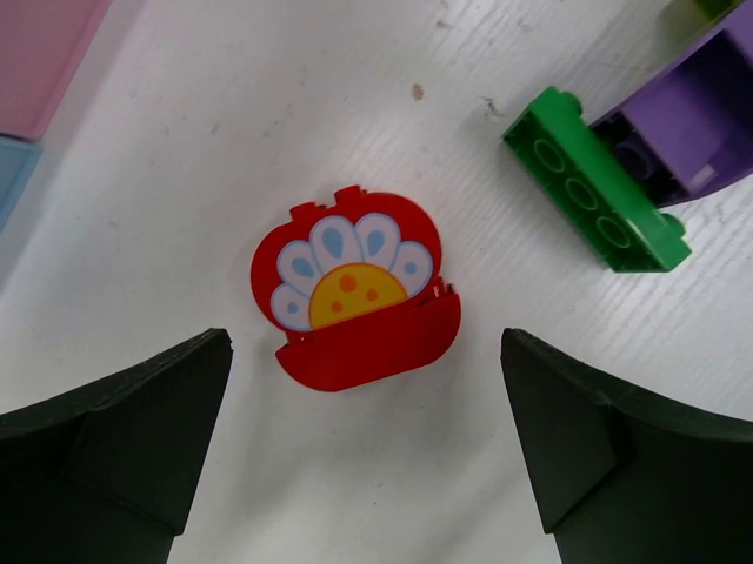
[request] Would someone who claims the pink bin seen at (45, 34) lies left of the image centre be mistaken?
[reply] no
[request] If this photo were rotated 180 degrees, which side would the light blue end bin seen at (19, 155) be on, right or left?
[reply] right
